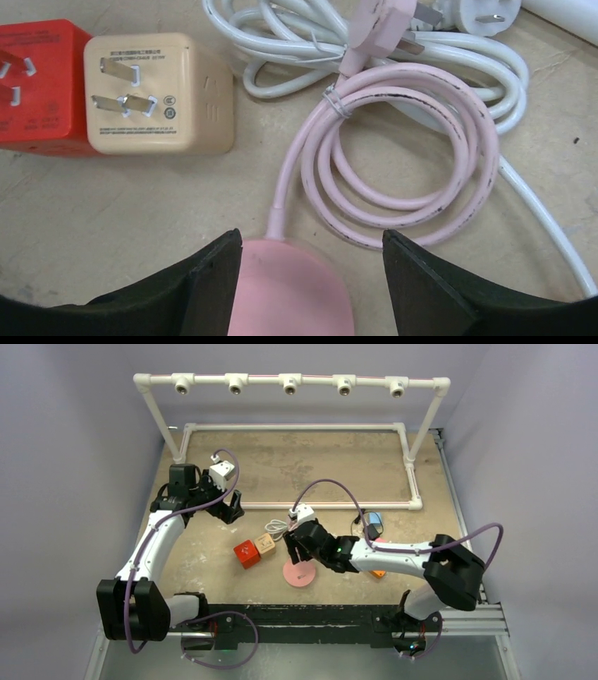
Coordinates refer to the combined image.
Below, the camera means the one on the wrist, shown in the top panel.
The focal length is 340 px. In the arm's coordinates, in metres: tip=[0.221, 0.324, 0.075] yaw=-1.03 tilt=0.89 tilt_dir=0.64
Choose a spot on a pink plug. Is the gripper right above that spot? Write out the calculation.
Pink plug: at (381, 17)
Spot straight below the gripper: (325, 231)
Gap right in the image: about 0.031 m
Gap up in the image: about 0.094 m
Image right, in the arm's axes = (cos(yaw), sin(yaw)) = (cos(-1.03), sin(-1.03)) = (0.515, -0.857)
Image up, in the arm's axes = (-sin(yaw), cos(yaw)) = (0.857, 0.515)
Move = gap right * image right + gap up * image up = 0.031 * (0.515, -0.857) + 0.094 * (0.857, 0.515) = (0.097, 0.022) m
Target = tip + move = (0.221, 0.324) + (0.097, 0.022) = (0.318, 0.346) m
Length of the move = sqrt(0.097^2 + 0.022^2) = 0.099 m
Lined up (within 0.02 m)? 0.099 >= 0.02, so no
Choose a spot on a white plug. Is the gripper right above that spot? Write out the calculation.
White plug: at (478, 7)
Spot straight below the gripper: (325, 231)
Gap right in the image: about 0.084 m
Gap up in the image: about 0.119 m
Image right, in the arm's axes = (cos(yaw), sin(yaw)) = (cos(-1.03), sin(-1.03)) = (0.515, -0.857)
Image up, in the arm's axes = (-sin(yaw), cos(yaw)) = (0.857, 0.515)
Move = gap right * image right + gap up * image up = 0.084 * (0.515, -0.857) + 0.119 * (0.857, 0.515) = (0.145, -0.011) m
Target = tip + move = (0.221, 0.324) + (0.145, -0.011) = (0.366, 0.313) m
Length of the move = sqrt(0.145^2 + (-0.011)^2) = 0.145 m
Lined up (within 0.02 m)? 0.145 >= 0.02, so no
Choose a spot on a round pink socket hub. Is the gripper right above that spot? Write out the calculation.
Round pink socket hub: at (291, 310)
Spot straight below the gripper: (325, 231)
Gap right in the image: about -0.016 m
Gap up in the image: about -0.040 m
Image right, in the arm's axes = (cos(yaw), sin(yaw)) = (cos(-1.03), sin(-1.03)) = (0.515, -0.857)
Image up, in the arm's axes = (-sin(yaw), cos(yaw)) = (0.857, 0.515)
Move = gap right * image right + gap up * image up = -0.016 * (0.515, -0.857) + (-0.040) * (0.857, 0.515) = (-0.043, -0.007) m
Target = tip + move = (0.221, 0.324) + (-0.043, -0.007) = (0.178, 0.317) m
Length of the move = sqrt((-0.043)^2 + (-0.007)^2) = 0.044 m
Lined up (within 0.02 m)? 0.044 >= 0.02, so no
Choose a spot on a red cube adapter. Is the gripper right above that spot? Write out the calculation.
Red cube adapter: at (24, 84)
Spot straight below the gripper: (325, 231)
Gap right in the image: about -0.142 m
Gap up in the image: about 0.076 m
Image right, in the arm's axes = (cos(yaw), sin(yaw)) = (cos(-1.03), sin(-1.03)) = (0.515, -0.857)
Image up, in the arm's axes = (-sin(yaw), cos(yaw)) = (0.857, 0.515)
Move = gap right * image right + gap up * image up = -0.142 * (0.515, -0.857) + 0.076 * (0.857, 0.515) = (-0.008, 0.161) m
Target = tip + move = (0.221, 0.324) + (-0.008, 0.161) = (0.213, 0.485) m
Length of the move = sqrt((-0.008)^2 + 0.161^2) = 0.161 m
Lined up (within 0.02 m)? 0.161 >= 0.02, so no
